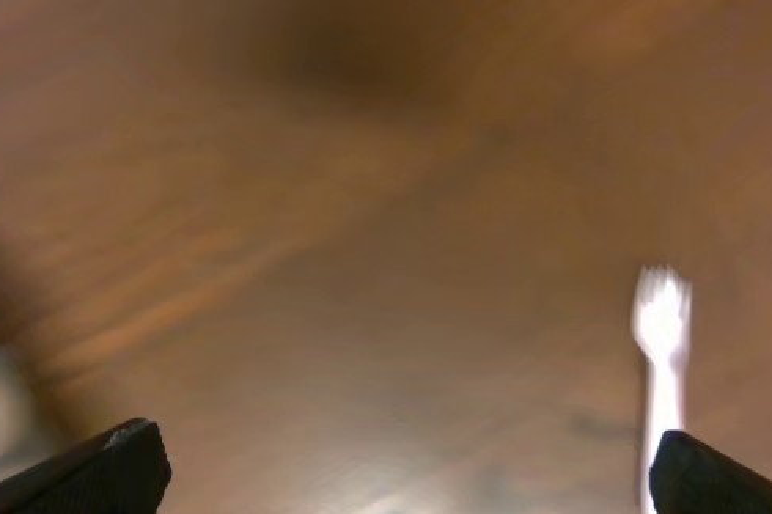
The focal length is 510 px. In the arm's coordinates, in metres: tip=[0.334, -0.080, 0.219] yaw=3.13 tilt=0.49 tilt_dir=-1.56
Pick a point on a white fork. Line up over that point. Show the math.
White fork: pixel (662, 308)
Going straight down, the gripper lands at: (406, 358)
Error right in the image ≈ 0.159 m
Error up in the image ≈ 0.032 m
Image right, in the arm's axes = (cos(yaw), sin(yaw)) = (cos(3.13), sin(3.13)) = (-1.000, 0.012)
Image up, in the arm's axes = (-sin(yaw), cos(yaw)) = (-0.012, -1.000)
Move = error right × image right + error up × image up = 0.159 × (-1.000, 0.012) + 0.032 × (-0.012, -1.000) = (-0.159, -0.030) m
Goal = tip + move = (0.334, -0.080) + (-0.159, -0.030) = (0.175, -0.110) m
Distance to move = √((-0.159)² + (-0.030)²) = 0.162 m
Lined up already (within 0.02 m)? 0.162 ≥ 0.02, so no
